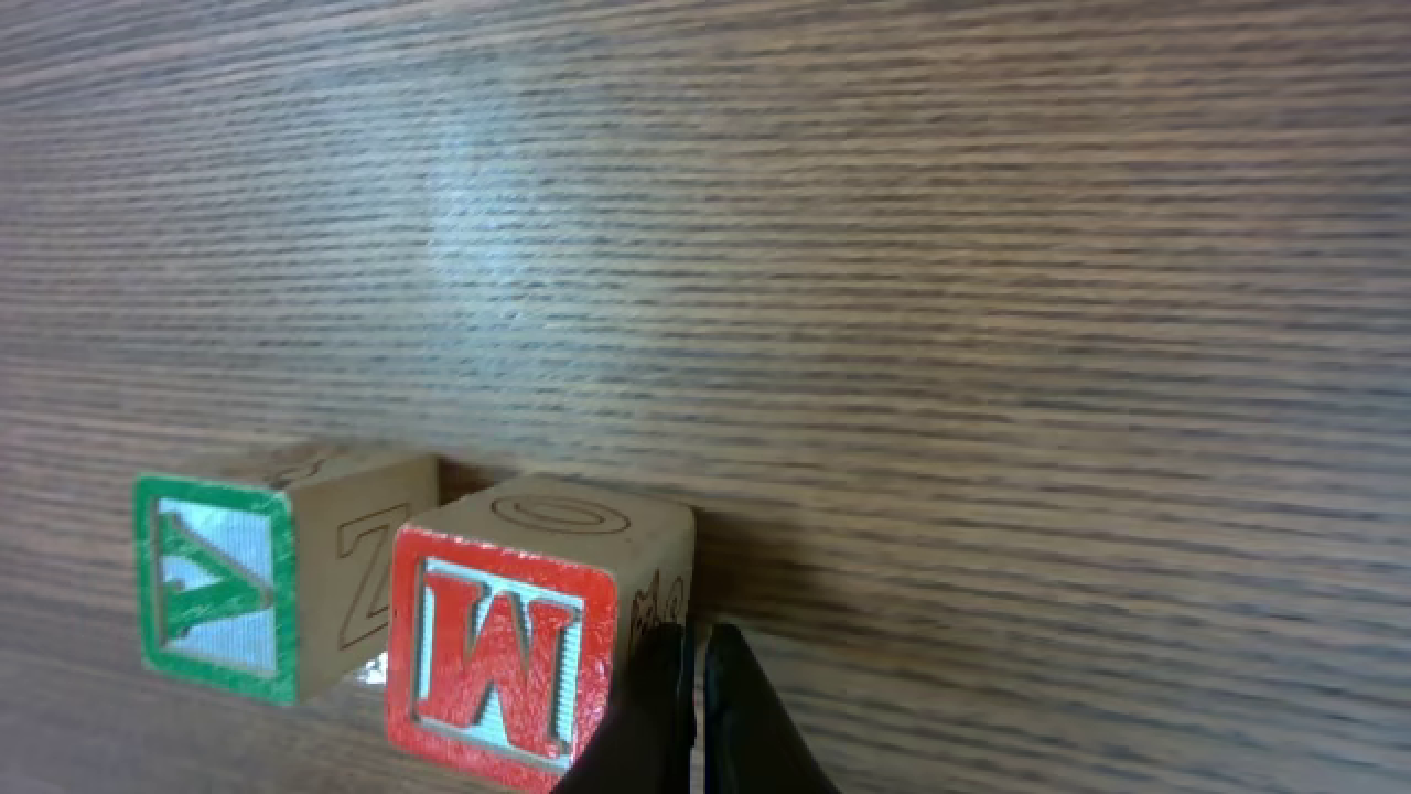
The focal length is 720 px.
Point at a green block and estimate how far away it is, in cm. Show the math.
Location: (212, 528)
Endpoints: (212, 481), (219, 686)
Apparent size = sqrt((219 - 212)^2 + (686 - 481)^2) = 205 px
Actual size: about 2.9 cm
Distance = focal length * actual size / apparent size = 720 * 2.9 / 205 = 10.2 cm
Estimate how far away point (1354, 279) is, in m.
0.080
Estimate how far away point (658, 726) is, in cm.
6.6
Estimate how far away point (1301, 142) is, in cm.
8.1
